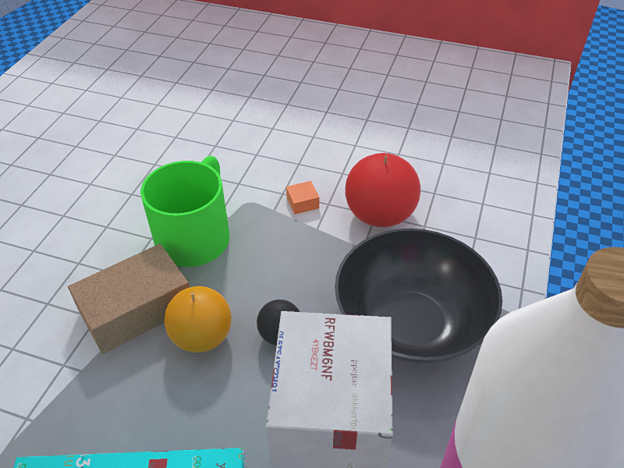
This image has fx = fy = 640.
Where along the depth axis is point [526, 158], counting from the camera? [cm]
I'd estimate 78.8 centimeters.

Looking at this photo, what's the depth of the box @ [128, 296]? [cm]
Roughly 59.0 centimeters from the viewpoint.

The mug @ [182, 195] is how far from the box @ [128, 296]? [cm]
Best guess: 15.0 centimeters.

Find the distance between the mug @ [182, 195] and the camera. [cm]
69.7 centimeters, roughly.

